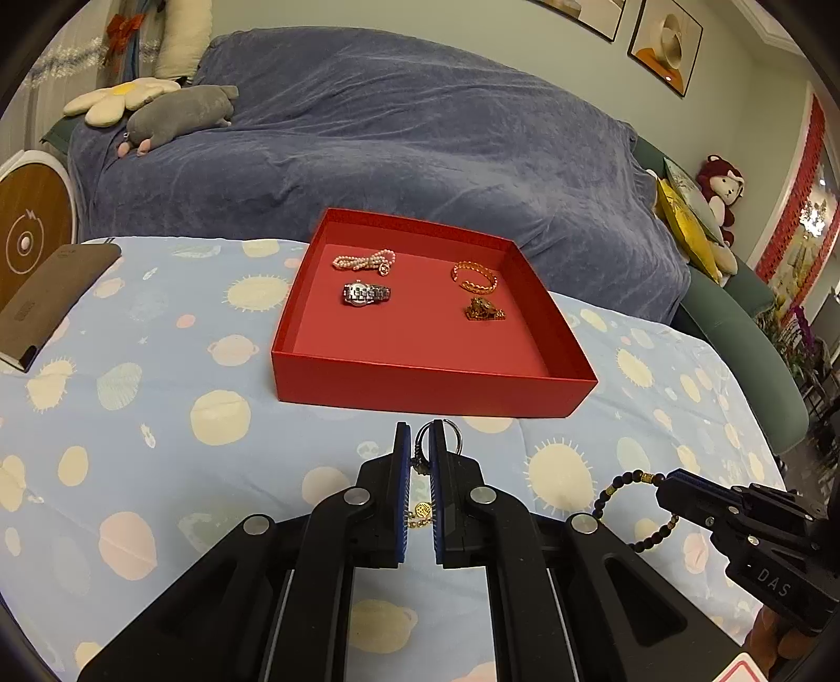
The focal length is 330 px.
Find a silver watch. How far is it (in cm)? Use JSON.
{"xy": [360, 294], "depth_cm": 30.2}
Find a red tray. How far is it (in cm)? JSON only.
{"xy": [407, 353], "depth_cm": 27.8}
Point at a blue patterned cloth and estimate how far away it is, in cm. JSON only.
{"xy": [147, 429], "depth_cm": 16.0}
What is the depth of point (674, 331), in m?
0.485
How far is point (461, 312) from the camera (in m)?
0.341
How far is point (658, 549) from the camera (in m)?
0.184
